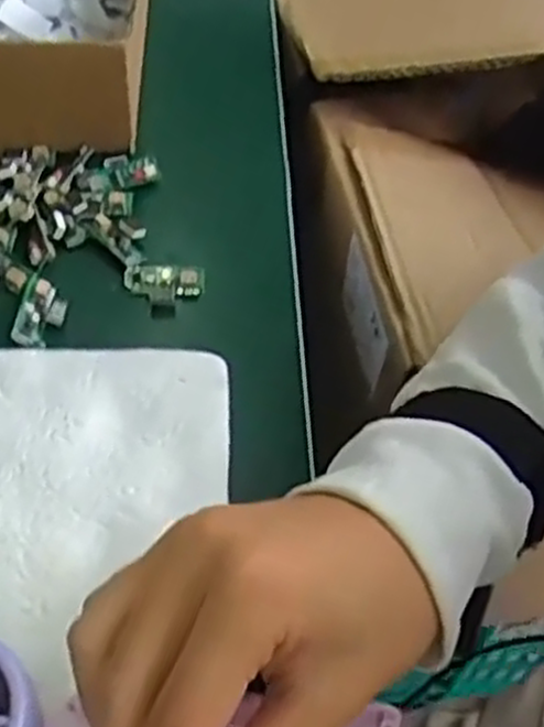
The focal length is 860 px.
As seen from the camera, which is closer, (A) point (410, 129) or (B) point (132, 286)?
(B) point (132, 286)

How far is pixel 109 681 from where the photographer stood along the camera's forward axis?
233mm

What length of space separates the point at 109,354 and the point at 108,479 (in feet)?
0.222

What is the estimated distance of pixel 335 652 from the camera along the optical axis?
0.241 m

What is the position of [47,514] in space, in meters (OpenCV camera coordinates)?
(-0.091, 0.061, 0.339)

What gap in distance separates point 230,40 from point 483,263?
228 millimetres

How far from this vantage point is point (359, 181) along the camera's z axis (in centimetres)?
50.0

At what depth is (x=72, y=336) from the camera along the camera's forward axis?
40.5 cm

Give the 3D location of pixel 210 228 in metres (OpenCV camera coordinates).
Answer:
(-0.036, -0.078, 0.499)

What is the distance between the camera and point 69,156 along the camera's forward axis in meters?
0.485

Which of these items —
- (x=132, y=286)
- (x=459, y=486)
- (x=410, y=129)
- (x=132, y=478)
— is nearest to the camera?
(x=459, y=486)

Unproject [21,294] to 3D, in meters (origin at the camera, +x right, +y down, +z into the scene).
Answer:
(-0.124, -0.034, 0.418)

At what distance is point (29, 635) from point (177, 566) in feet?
0.329

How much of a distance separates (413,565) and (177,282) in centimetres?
21.6

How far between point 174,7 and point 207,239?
0.188 metres

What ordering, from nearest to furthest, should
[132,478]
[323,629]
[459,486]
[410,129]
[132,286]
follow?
[323,629], [459,486], [132,478], [132,286], [410,129]

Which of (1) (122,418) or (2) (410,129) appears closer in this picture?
(1) (122,418)

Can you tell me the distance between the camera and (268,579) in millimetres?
228

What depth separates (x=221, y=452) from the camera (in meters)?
0.364

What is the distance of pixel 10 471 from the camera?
35.0 centimetres

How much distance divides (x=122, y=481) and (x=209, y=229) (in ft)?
0.641

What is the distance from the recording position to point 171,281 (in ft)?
1.410
